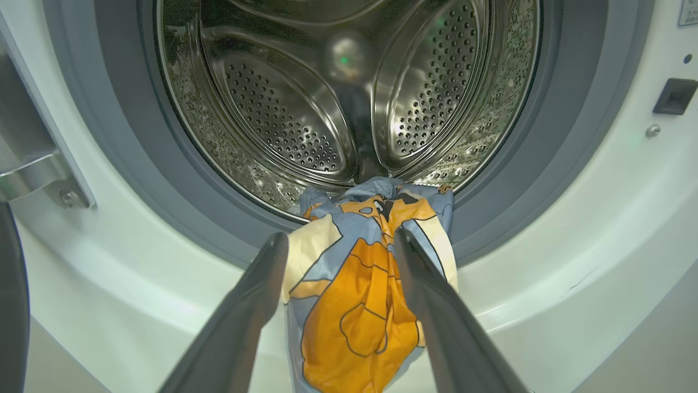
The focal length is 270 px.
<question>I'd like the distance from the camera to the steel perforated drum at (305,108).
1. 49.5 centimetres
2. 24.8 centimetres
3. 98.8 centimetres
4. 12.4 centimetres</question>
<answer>1.</answer>
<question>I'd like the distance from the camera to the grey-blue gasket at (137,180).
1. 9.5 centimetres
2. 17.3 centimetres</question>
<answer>2.</answer>
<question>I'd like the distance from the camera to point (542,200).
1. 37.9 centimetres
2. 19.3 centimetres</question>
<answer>2.</answer>
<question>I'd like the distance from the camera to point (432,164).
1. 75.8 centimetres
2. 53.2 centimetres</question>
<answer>2.</answer>
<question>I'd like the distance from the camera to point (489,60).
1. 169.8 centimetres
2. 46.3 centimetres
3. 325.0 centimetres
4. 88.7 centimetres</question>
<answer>2.</answer>
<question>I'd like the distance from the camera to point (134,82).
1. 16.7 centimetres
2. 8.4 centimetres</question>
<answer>1.</answer>
